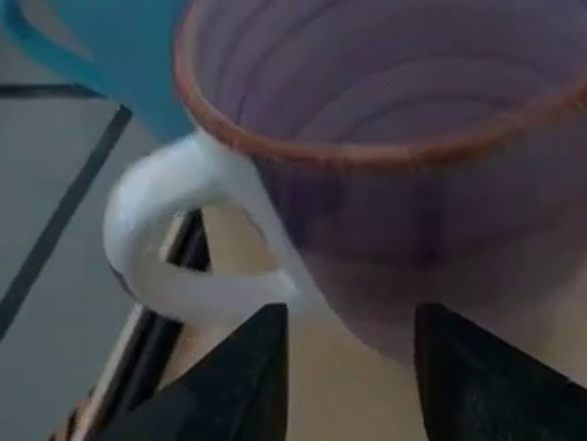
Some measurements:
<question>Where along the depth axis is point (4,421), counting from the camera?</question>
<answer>134.3 centimeters</answer>
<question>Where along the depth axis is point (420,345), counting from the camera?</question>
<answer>10.2 centimeters</answer>
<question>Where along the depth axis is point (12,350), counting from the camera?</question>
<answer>145.9 centimeters</answer>
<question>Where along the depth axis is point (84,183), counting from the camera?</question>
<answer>176.0 centimeters</answer>
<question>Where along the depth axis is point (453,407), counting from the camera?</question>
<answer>8.6 centimeters</answer>
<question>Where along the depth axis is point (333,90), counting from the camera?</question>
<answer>14.8 centimeters</answer>
